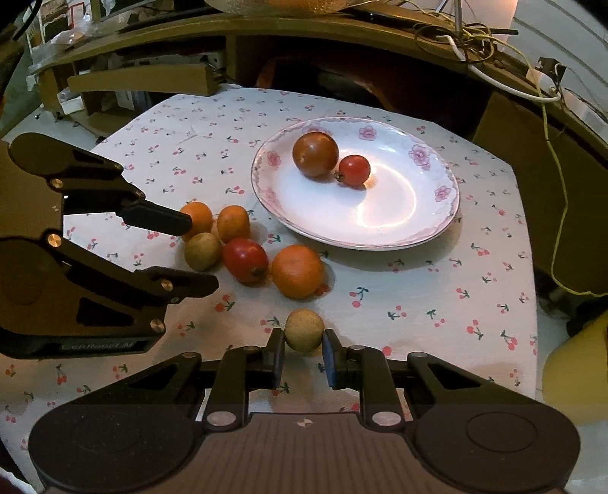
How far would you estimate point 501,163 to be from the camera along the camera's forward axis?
306 millimetres

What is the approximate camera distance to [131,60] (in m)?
0.42

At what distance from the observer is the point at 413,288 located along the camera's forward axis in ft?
0.65

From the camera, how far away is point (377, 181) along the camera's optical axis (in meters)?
0.26

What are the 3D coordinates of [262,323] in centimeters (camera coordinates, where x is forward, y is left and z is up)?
(18.4, 3.0, -3.7)

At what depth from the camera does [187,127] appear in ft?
1.06

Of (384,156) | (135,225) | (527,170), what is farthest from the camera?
(527,170)

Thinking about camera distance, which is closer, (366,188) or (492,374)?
(492,374)

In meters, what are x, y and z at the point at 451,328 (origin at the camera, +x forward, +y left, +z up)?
(0.180, -0.104, -0.043)

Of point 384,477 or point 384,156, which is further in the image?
point 384,156

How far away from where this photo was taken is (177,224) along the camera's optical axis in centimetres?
17.5

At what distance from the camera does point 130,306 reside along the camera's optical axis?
0.11 m

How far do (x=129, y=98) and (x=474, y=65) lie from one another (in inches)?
34.00

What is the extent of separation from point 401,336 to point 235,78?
0.47 m

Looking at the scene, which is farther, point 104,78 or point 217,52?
point 104,78

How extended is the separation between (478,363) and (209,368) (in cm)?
17.6

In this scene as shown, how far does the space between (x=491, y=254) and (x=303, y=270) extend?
0.18m

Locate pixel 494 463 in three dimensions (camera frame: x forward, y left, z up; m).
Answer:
(0.035, -0.036, -0.037)

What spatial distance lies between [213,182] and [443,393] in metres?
0.27

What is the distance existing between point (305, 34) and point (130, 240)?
1.129ft

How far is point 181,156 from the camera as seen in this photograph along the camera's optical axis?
0.29m

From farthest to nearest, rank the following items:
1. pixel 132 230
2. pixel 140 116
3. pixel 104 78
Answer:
pixel 104 78, pixel 140 116, pixel 132 230

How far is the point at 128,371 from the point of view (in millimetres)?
156
